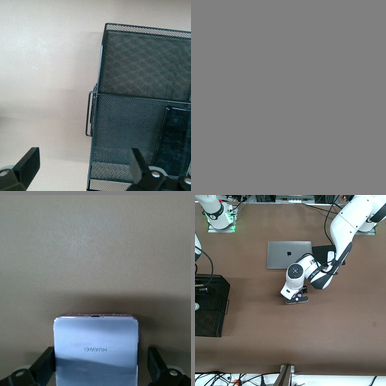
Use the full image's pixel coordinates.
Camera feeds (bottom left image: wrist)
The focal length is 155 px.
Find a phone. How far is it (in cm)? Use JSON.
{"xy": [95, 350], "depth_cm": 13.4}
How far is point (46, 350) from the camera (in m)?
0.139
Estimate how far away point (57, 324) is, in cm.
13.4
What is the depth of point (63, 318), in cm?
13.3
